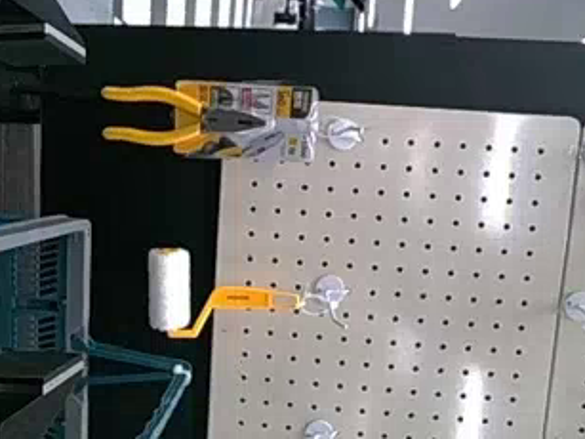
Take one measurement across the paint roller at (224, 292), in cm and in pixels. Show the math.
Physical size ≈ 14.7 cm
Opposite edges: (149, 292), (292, 292)
Size in pixels = 292 - 149 = 143 px
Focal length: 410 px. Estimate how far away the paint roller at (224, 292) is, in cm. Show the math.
Distance = focal length · physical size / size in pixels = 410 · 14.7 / 143 = 42.1 cm
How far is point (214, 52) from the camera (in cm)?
49.4
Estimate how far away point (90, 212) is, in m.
0.530
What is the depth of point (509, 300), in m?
0.470
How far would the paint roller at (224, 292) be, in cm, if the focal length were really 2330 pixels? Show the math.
Distance = focal length · physical size / size in pixels = 2330 · 14.7 / 143 = 239.5 cm
